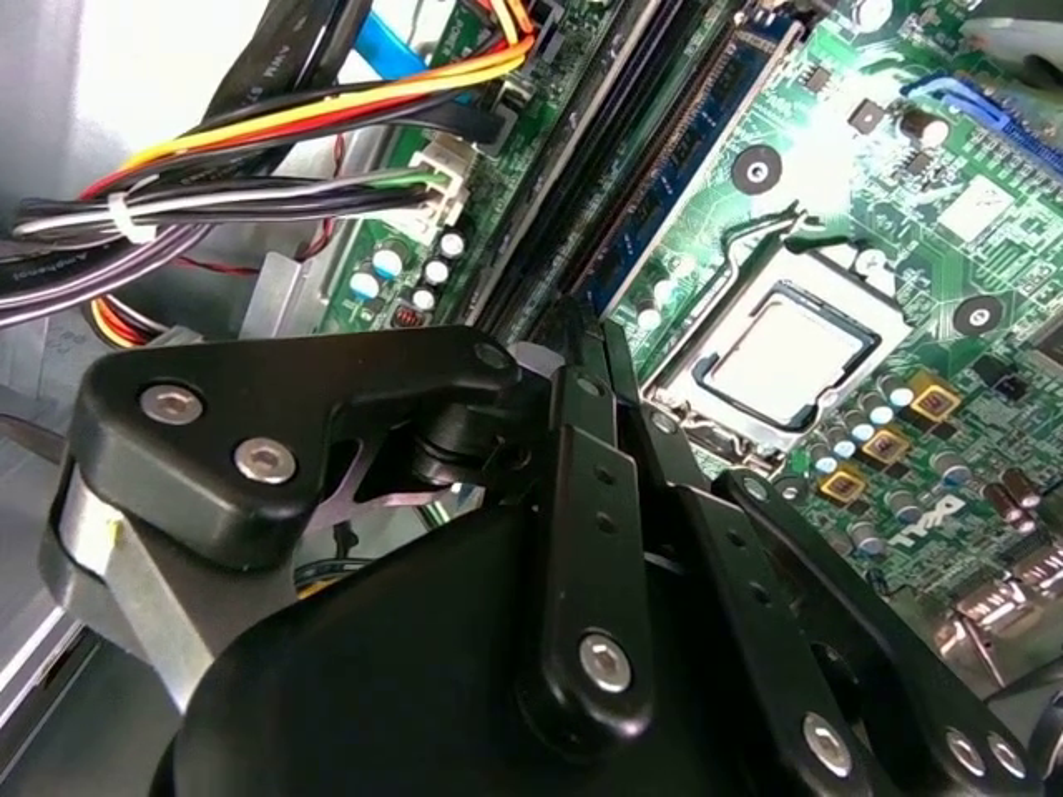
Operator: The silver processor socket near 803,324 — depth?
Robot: The silver processor socket near 803,324 sits 18cm from the camera.
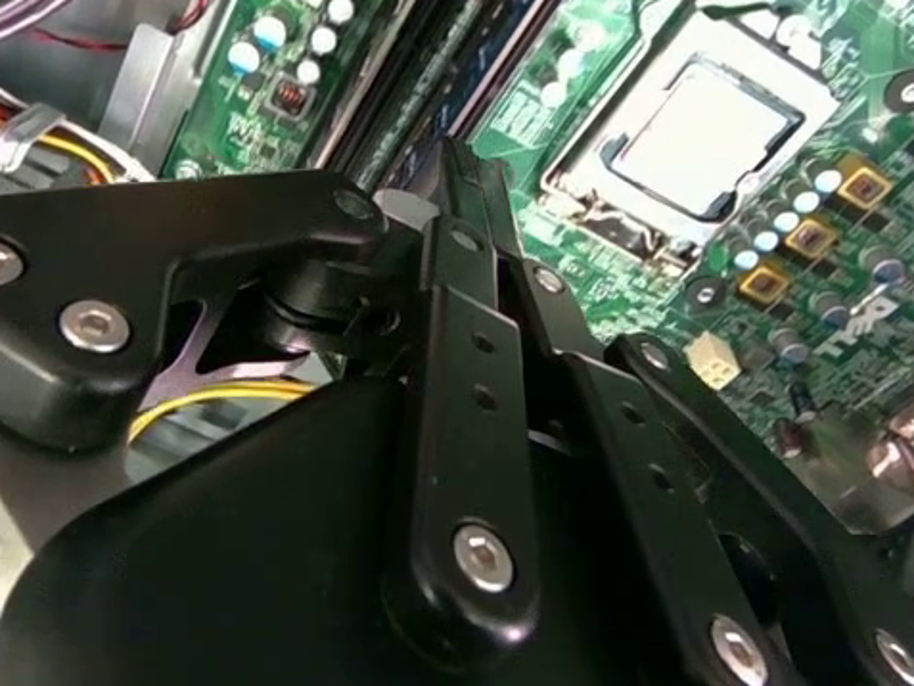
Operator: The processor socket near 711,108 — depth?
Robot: The processor socket near 711,108 sits 19cm from the camera.
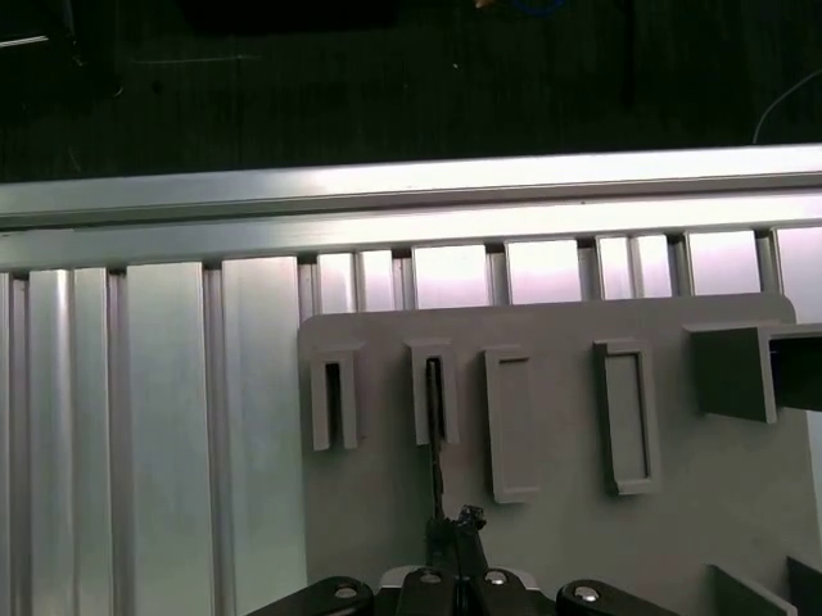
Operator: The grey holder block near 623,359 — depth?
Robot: The grey holder block near 623,359 sits 20cm from the camera.
